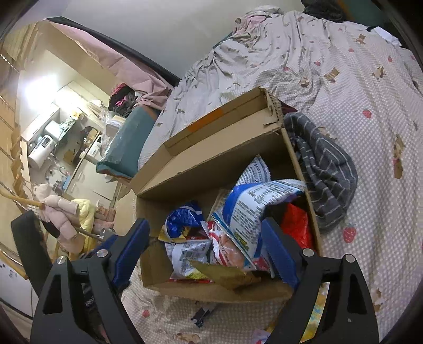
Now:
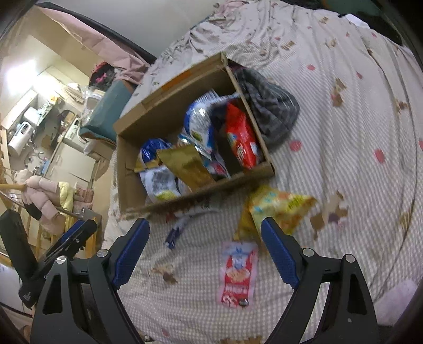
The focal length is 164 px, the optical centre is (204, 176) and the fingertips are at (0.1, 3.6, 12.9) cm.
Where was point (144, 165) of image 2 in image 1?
[170, 239]
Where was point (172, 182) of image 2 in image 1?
[204, 258]
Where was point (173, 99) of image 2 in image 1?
[207, 164]
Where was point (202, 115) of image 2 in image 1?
[250, 218]
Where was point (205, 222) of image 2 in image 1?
[239, 310]
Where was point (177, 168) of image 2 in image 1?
[213, 278]
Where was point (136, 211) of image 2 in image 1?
[164, 294]
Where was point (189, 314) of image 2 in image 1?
out of view
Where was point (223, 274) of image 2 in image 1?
out of view
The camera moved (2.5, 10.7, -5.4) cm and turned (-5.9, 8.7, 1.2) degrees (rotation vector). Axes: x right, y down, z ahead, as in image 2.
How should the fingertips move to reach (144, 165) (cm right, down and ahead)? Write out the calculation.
Same point in image 1: (170, 239)
Lens distortion: too large to triangulate
Depth ≈ 32.2 cm
Right of the camera ≈ -12.5 cm
Down from the camera ≈ -2.2 cm
From the fingertips = (right, down, depth) − fingertips = (-12.5, -2.2, 32.2) − (0.1, 3.6, 12.9) = (-12.6, -5.8, 19.3) cm
If I closed now, would that point be between the fingertips? no
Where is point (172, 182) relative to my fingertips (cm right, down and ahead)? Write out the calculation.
Same point in image 1: (204, 258)
Lens distortion: too large to triangulate
Depth ≈ 33.0 cm
Right of the camera ≈ -6.6 cm
Down from the camera ≈ 1.4 cm
From the fingertips = (right, down, depth) − fingertips = (-6.6, 1.4, 33.0) − (0.1, 3.6, 12.9) = (-6.7, -2.2, 20.1) cm
If I closed now, would that point be between the fingertips? no
